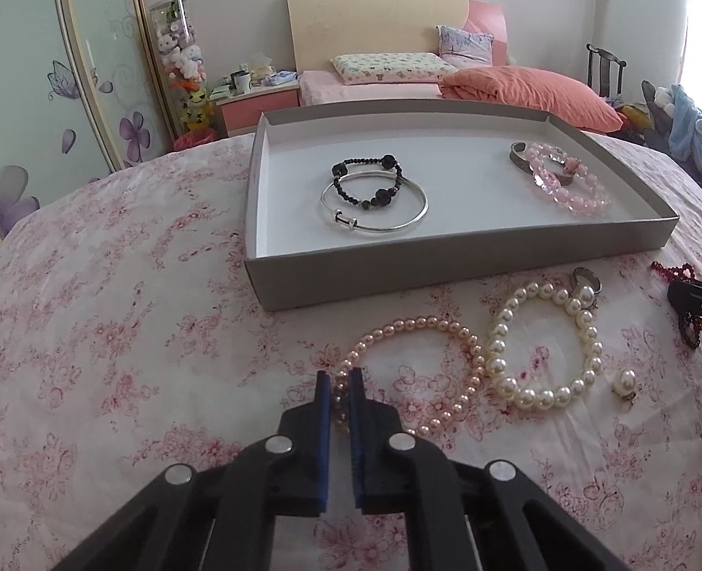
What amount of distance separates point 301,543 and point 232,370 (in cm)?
7.9

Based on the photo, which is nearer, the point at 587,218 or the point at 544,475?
the point at 544,475

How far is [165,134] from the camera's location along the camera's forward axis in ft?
5.521

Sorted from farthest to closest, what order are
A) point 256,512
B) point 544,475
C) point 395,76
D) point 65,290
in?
point 395,76
point 65,290
point 544,475
point 256,512

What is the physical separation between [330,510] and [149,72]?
2.251 meters

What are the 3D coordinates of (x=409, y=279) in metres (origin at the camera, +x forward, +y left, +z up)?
(0.152, -0.028, 0.003)

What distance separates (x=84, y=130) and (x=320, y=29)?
4.664 feet

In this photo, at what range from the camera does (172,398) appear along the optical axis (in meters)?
0.123

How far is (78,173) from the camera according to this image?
846 millimetres

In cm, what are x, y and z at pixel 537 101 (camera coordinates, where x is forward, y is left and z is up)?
(90.0, -68.1, 67.5)

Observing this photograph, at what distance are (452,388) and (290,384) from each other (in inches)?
2.65

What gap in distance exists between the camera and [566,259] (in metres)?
0.165

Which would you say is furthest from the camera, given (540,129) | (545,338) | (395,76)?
(395,76)

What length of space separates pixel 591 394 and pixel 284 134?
0.995 feet

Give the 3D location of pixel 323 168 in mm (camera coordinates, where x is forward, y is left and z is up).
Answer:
(244, 21, 92)

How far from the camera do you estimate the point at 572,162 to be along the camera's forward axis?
9.09 inches

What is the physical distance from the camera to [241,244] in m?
0.190

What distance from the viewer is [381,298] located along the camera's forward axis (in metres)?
0.157

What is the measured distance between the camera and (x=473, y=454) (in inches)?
4.15

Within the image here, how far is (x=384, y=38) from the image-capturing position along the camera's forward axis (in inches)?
63.32

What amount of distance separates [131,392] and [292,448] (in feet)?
0.351

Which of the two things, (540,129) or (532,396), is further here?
(540,129)
